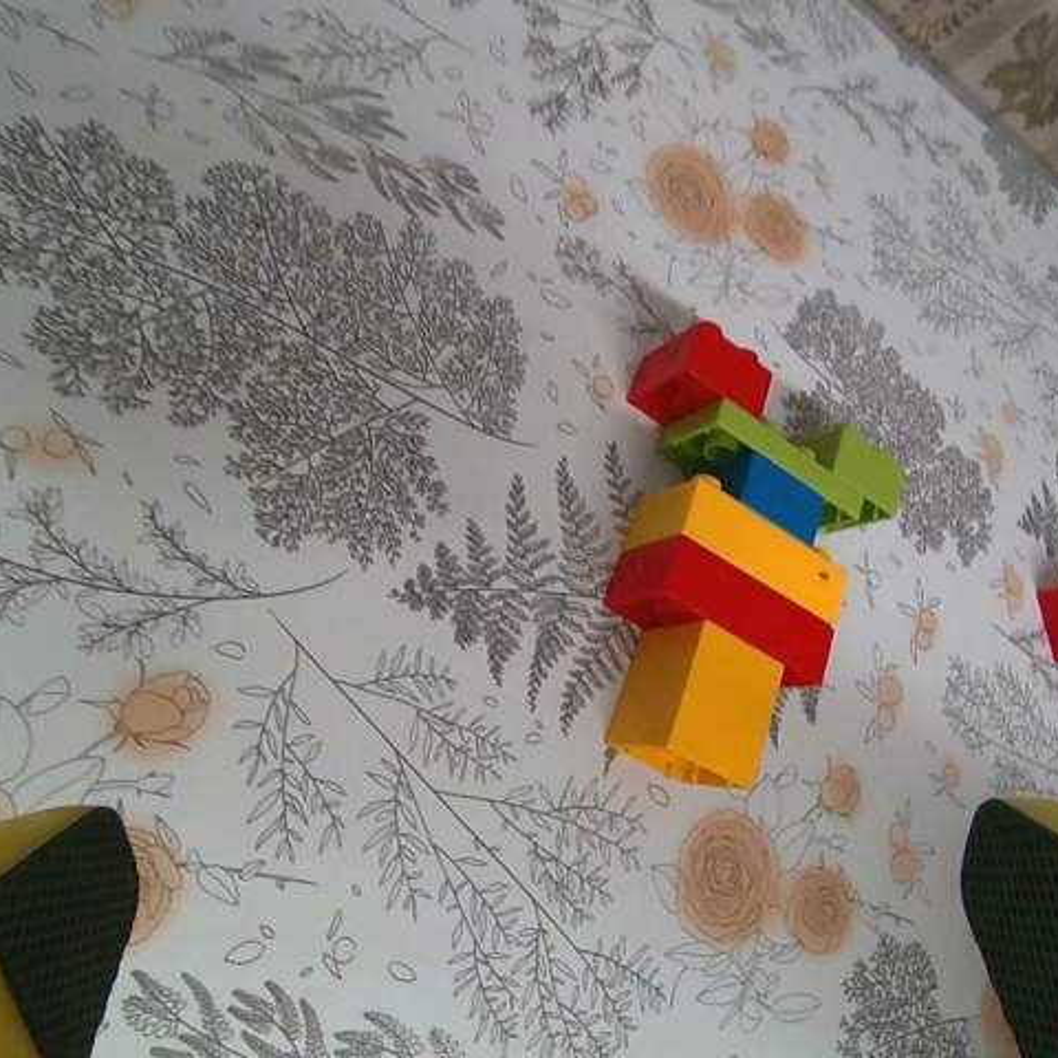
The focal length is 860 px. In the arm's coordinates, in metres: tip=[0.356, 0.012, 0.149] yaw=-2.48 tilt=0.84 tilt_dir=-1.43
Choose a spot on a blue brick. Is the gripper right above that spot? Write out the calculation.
Blue brick: at (750, 474)
Where the gripper would land: (273, 797)
Error right in the picture ≈ 0.130 m
Error up in the picture ≈ 0.090 m
Picture right, in the arm's axes = (cos(yaw), sin(yaw)) = (cos(-2.48), sin(-2.48)) = (-0.789, -0.614)
Picture up, in the arm's axes = (-sin(yaw), cos(yaw)) = (0.614, -0.789)
Move = error right * picture right + error up * picture up = 0.130 * (-0.789, -0.614) + 0.090 * (0.614, -0.789) = (-0.047, -0.151) m
Target = tip + move = (0.356, 0.012) + (-0.047, -0.151) = (0.309, -0.139) m
Distance to move = sqrt((-0.047)^2 + (-0.151)^2) = 0.158 m
Lined up (within 0.02 m)? 0.158 >= 0.02, so no
